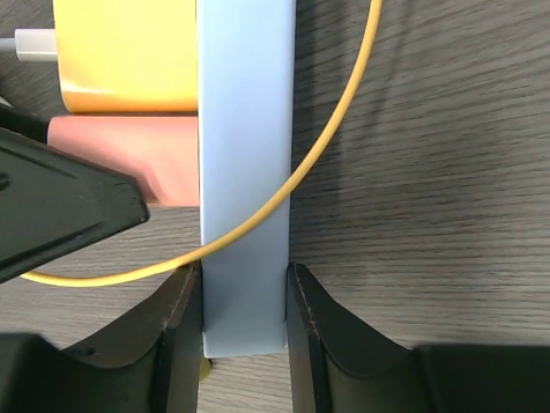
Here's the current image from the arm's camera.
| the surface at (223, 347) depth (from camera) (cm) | 14 |
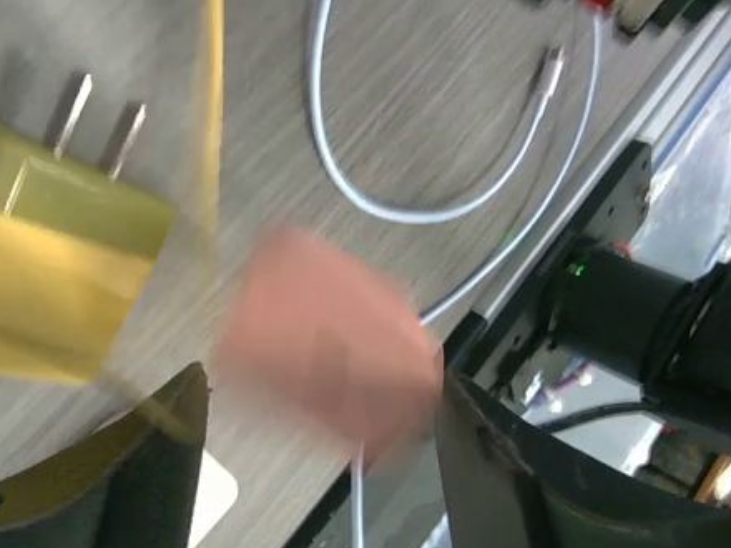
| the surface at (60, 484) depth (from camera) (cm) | 8 |
